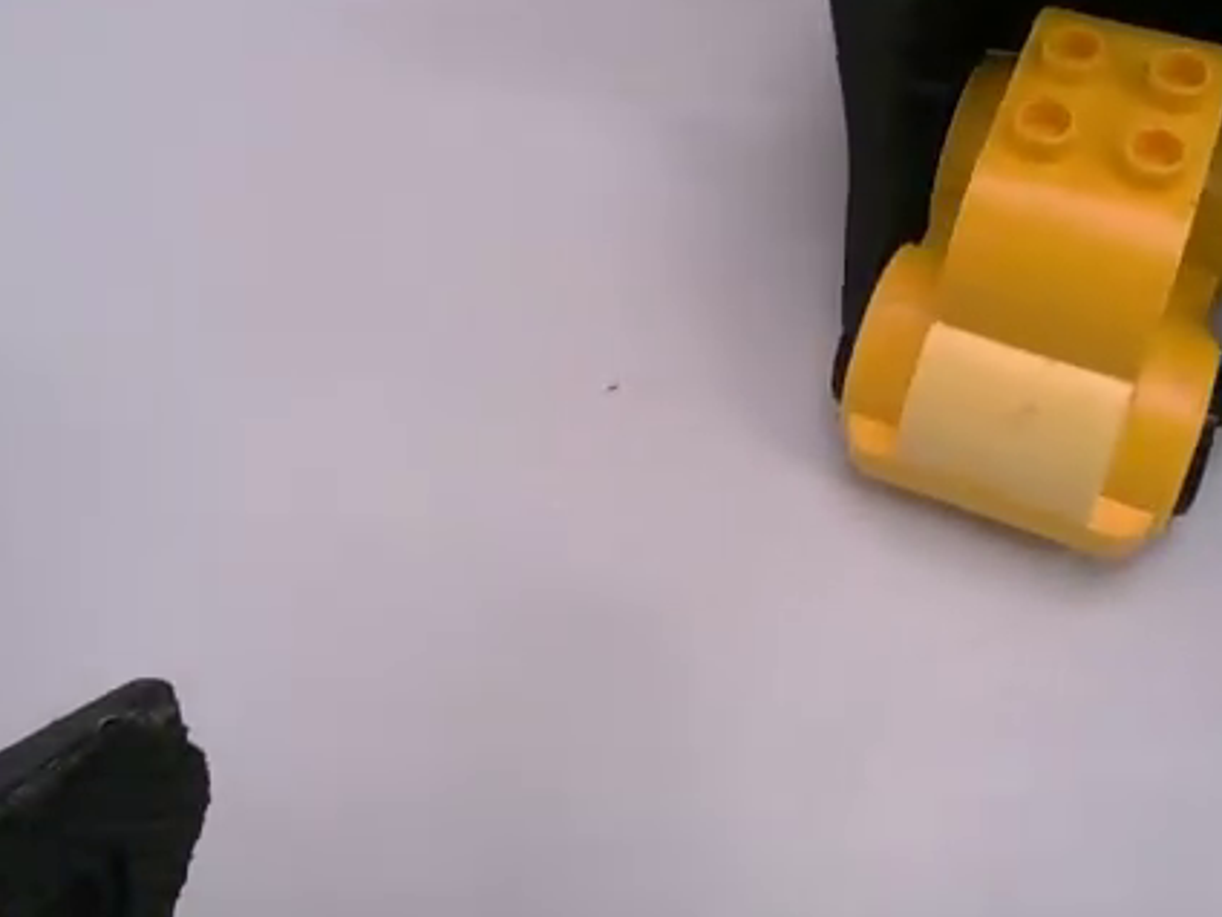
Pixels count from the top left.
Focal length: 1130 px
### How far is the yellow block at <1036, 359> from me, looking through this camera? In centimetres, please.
Approximately 17.4 cm.

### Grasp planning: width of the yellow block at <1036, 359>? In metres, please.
My estimate is 0.048 m.

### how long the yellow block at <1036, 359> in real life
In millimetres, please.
around 80 mm

